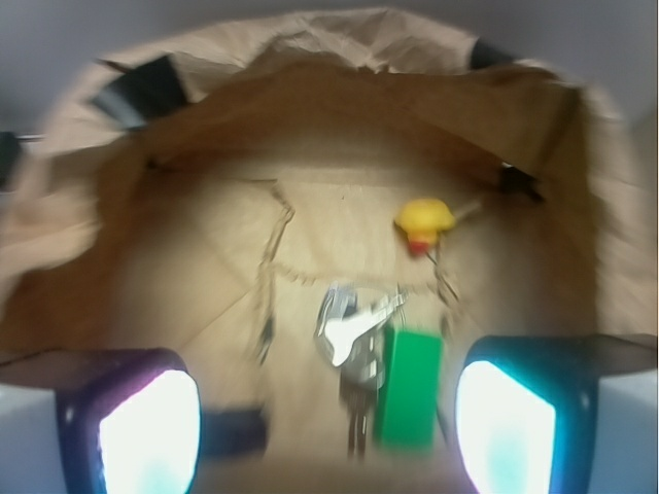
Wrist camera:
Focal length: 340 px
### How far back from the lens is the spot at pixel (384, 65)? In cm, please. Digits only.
16.0

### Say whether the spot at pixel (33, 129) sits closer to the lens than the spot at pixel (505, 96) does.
no

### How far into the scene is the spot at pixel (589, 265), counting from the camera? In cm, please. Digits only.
12.7

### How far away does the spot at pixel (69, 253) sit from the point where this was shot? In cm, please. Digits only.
11.6

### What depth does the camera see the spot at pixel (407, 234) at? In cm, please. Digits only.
21.0

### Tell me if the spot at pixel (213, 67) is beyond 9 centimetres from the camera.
yes

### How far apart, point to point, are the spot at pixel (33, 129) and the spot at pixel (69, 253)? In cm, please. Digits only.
20.8

